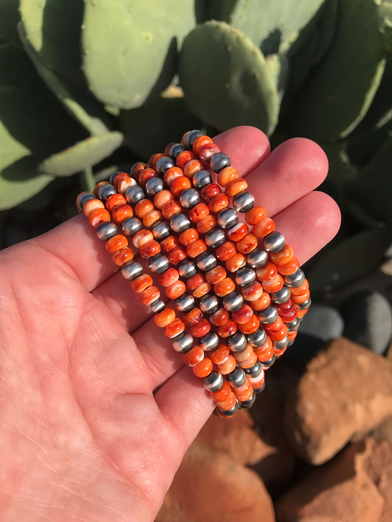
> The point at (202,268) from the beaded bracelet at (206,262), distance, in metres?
The distance is about 0.002 metres.
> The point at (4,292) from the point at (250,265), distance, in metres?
The distance is about 0.068 metres.
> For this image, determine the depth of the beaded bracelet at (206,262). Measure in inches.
Maybe 7.3 inches.
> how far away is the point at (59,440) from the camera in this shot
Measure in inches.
About 6.7 inches.
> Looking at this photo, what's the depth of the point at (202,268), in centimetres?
Roughly 18.5 centimetres from the viewpoint.
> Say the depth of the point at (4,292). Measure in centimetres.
It's 17.6 centimetres away.
